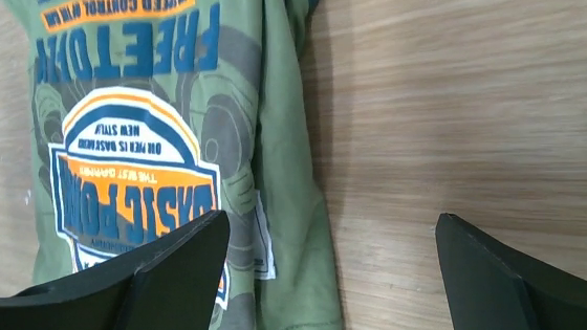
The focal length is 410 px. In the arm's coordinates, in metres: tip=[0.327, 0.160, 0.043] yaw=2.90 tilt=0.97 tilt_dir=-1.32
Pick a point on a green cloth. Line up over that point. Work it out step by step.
Green cloth: pixel (166, 35)
Going straight down, the gripper lands at: (368, 215)
Gap right in the image ≈ -0.091 m
Gap up in the image ≈ 0.081 m
Image right, in the arm's axes = (cos(yaw), sin(yaw)) = (cos(2.90), sin(2.90)) = (-0.971, 0.239)
Image up, in the arm's axes = (-sin(yaw), cos(yaw)) = (-0.239, -0.971)
Move = gap right * image right + gap up * image up = -0.091 * (-0.971, 0.239) + 0.081 * (-0.239, -0.971) = (0.069, -0.100) m
New position = tip + move = (0.327, 0.160) + (0.069, -0.100) = (0.396, 0.060) m
Distance to move = sqrt(0.069^2 + (-0.100)^2) = 0.121 m
Already lined up (within 0.02 m)? 0.121 >= 0.02, so no
